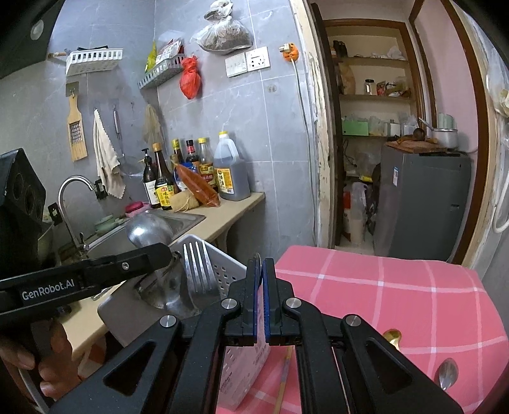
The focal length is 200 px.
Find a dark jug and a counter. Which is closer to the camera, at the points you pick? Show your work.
Dark jug: pixel (231, 169), depth ≈ 65.2 cm
Counter: pixel (223, 220), depth ≈ 57.8 cm
Compare the depths: 57.8 < 65.2
Closer to the camera: counter
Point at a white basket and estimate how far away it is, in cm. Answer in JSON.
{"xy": [219, 271], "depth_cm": 17.1}
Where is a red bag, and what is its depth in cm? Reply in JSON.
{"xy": [190, 78], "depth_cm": 58.9}
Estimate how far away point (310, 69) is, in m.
0.484
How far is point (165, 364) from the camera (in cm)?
4.5
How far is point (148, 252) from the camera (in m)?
0.122
